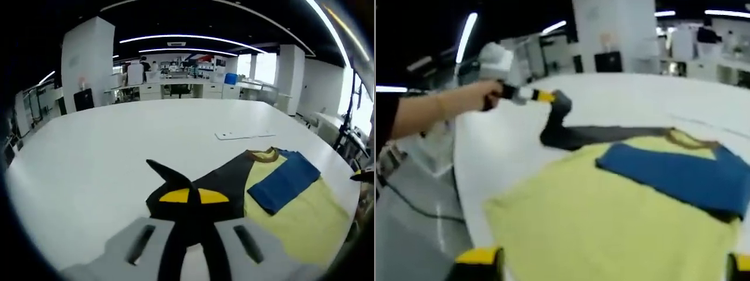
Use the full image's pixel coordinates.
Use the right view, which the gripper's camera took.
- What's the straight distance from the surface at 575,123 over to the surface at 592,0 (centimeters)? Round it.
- roughly 292 centimeters
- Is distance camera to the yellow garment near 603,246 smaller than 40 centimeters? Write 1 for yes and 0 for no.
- 1
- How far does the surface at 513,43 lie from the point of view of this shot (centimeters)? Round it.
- Estimated at 486 centimeters.
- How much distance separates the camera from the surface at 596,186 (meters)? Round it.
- The depth is 0.31 meters.
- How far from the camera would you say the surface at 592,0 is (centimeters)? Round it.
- It's about 252 centimeters away.
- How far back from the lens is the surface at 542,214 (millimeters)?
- That's 293 millimeters.
